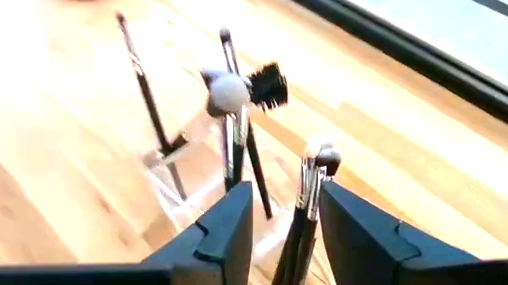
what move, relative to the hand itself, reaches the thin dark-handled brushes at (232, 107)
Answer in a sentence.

To bring the fingertips to the thin dark-handled brushes at (232, 107), the gripper must move 0.024 m left, 0.012 m up and 0.062 m forward.

